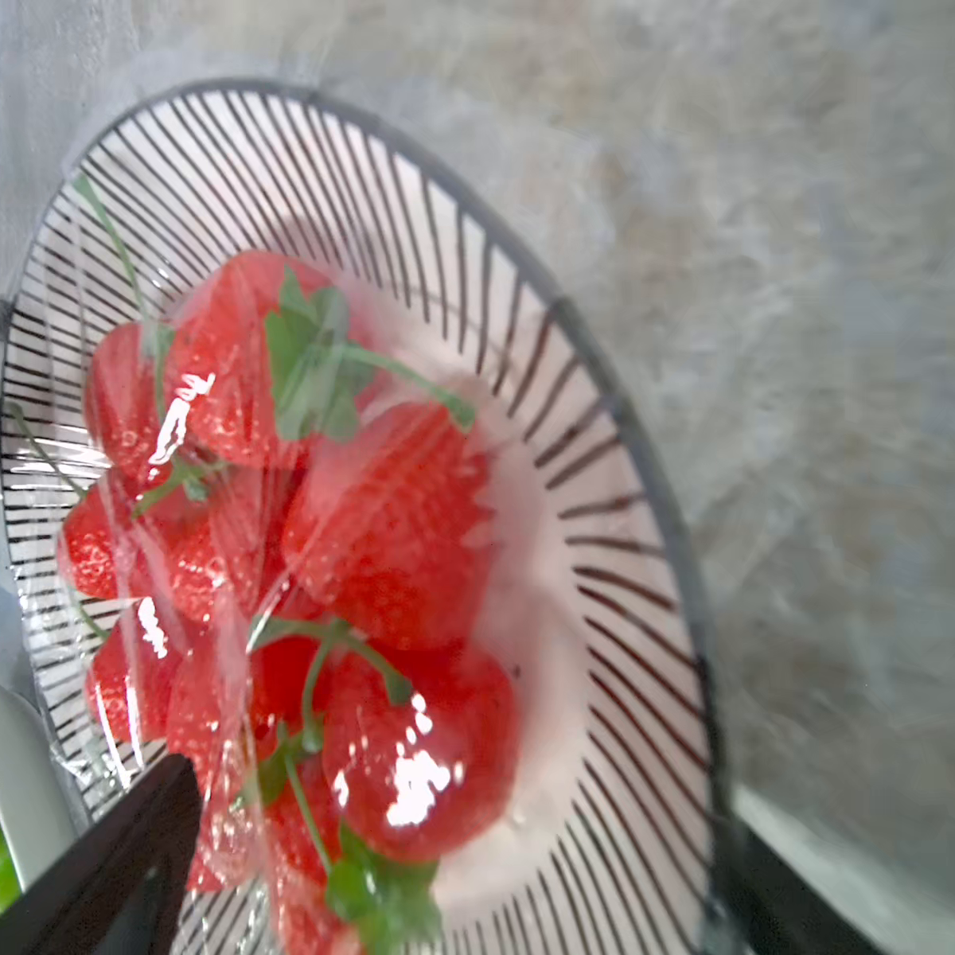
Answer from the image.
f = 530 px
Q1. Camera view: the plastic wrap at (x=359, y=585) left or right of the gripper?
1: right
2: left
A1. 2

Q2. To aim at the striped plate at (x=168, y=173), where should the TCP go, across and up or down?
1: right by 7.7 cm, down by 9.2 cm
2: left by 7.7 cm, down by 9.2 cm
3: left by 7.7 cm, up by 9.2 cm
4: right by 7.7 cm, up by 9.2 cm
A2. 3

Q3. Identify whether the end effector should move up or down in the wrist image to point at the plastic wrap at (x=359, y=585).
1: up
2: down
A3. 1

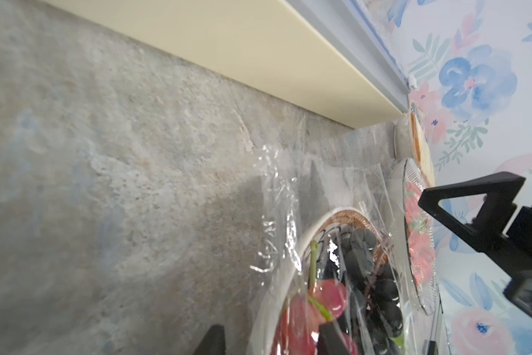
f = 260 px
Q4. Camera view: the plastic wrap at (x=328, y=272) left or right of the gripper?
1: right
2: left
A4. 1

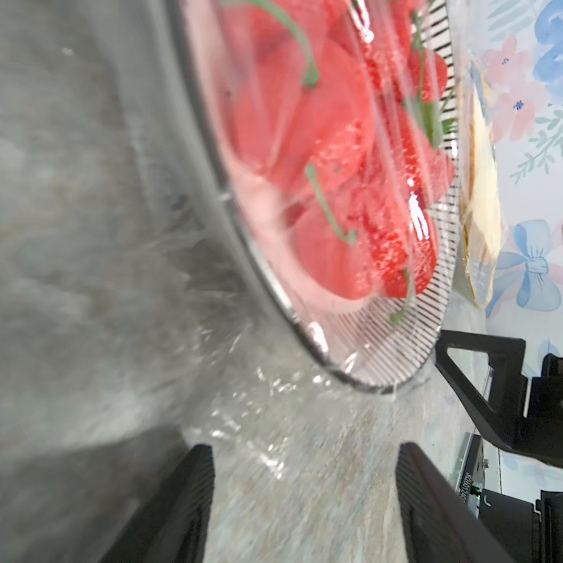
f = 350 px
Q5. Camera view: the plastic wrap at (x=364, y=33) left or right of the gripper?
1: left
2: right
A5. 2

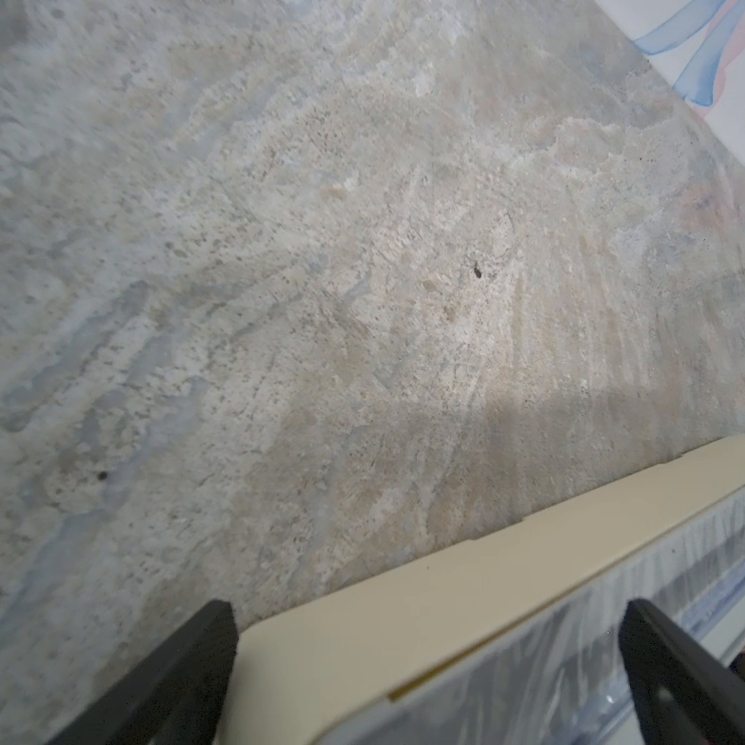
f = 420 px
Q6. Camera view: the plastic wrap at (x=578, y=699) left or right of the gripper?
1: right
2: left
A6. 1

